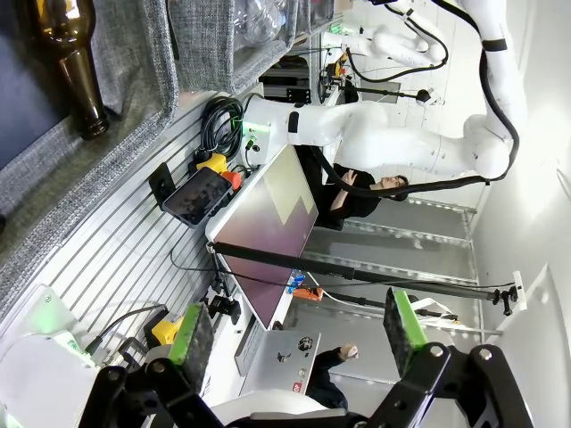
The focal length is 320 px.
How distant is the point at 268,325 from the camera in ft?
3.093

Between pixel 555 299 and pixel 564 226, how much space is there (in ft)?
1.775

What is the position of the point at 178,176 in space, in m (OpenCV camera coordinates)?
(-0.224, -0.089, 0.641)

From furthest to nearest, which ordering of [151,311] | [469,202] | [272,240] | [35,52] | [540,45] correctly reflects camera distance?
[469,202] → [540,45] → [272,240] → [151,311] → [35,52]

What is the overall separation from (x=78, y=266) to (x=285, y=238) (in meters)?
0.712

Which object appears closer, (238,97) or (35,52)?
(35,52)

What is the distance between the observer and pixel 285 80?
6.830 feet

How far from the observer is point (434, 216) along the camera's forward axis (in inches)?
151.12

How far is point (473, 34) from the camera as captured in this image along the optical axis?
7.961ft

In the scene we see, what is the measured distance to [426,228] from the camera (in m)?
3.705

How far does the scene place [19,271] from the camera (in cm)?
12.8

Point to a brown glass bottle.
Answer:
[70, 55]

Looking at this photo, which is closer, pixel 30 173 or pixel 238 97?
pixel 30 173

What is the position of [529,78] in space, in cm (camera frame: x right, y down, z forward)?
(243.0, -140.4, 235.0)

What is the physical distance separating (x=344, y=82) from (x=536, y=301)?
7.653 feet

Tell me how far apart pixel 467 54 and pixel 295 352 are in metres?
3.188

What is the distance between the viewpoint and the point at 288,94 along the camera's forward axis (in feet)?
6.215

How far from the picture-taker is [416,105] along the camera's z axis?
3160mm
